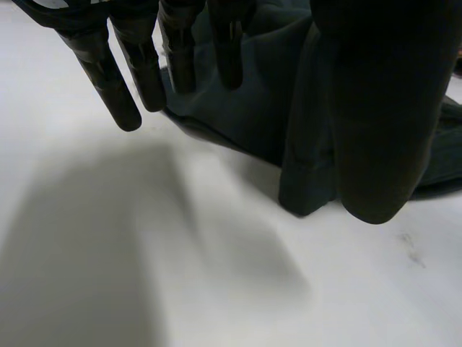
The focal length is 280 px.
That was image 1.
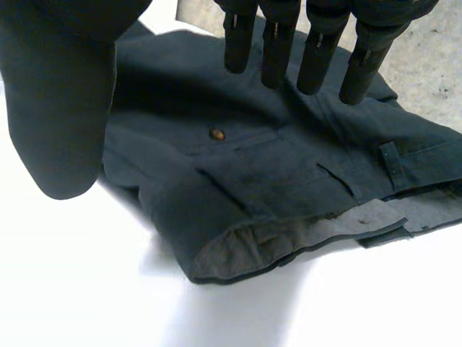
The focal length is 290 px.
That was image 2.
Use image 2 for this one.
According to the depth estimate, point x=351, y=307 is 266 mm from the camera.
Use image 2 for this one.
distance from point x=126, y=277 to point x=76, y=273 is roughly 44 mm
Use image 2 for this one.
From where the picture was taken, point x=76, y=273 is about 250 mm away.
